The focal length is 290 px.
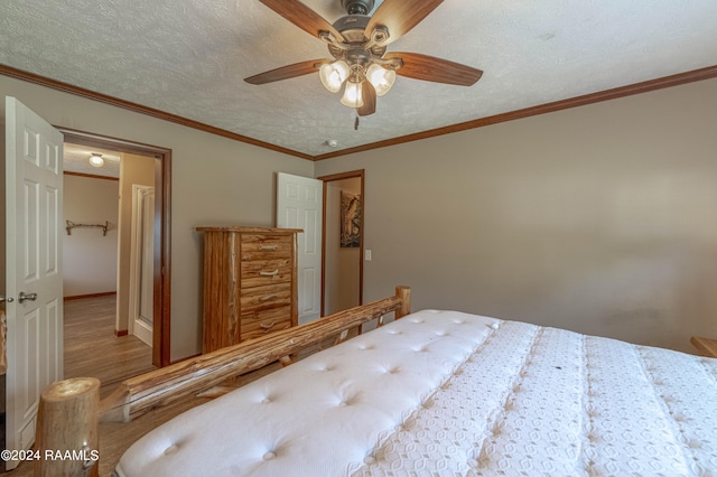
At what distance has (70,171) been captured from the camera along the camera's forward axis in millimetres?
5344

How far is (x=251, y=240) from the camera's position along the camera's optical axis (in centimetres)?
273

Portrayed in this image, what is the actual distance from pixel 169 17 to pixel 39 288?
5.85 ft

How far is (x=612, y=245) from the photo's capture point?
216 centimetres

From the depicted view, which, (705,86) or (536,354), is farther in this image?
(705,86)

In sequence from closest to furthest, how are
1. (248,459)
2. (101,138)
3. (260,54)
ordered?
(248,459) < (260,54) < (101,138)

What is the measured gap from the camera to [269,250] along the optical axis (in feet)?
9.47

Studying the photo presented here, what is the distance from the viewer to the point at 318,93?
7.31 ft

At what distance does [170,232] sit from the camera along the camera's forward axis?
8.98 ft

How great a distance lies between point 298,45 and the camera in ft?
5.44

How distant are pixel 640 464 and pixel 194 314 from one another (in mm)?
3262

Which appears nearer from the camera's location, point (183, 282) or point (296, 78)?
point (296, 78)

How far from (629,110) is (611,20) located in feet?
3.23

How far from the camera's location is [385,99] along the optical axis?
2.32m

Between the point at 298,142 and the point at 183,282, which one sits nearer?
the point at 183,282

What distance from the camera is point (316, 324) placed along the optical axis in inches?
57.9

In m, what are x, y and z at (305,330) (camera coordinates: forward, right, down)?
(1.38, -0.25, 0.44)

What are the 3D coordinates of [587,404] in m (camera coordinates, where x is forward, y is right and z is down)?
(0.90, 0.72, 0.52)

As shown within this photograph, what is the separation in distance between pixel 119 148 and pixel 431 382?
9.96 ft

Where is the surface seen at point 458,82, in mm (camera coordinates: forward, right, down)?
(1551, 538, -838)

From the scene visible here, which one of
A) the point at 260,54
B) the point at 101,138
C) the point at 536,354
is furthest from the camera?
the point at 101,138

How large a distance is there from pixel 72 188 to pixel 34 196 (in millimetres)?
5094

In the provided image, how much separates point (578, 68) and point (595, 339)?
168cm
